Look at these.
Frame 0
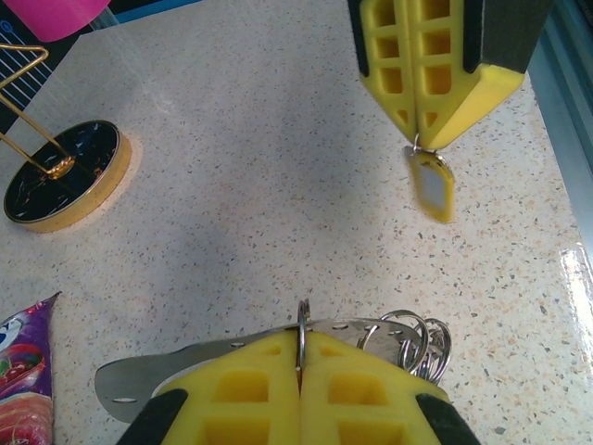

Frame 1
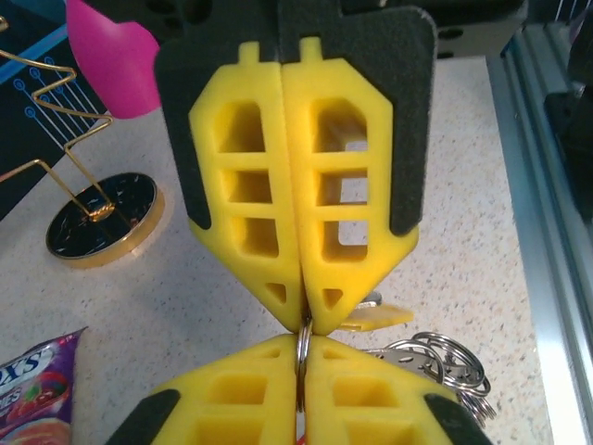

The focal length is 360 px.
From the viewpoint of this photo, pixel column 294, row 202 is 76 mm away.
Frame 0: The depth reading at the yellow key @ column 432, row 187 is 147 mm.
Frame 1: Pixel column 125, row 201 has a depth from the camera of 478 mm.
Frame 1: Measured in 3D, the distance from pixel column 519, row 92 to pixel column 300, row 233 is 539 mm.
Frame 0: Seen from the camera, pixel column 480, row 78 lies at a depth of 113 mm.
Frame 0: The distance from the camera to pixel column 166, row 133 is 425 mm.
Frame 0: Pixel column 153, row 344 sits 277 mm from the camera.
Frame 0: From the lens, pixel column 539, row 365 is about 196 mm away.
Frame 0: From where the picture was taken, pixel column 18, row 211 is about 394 mm away.
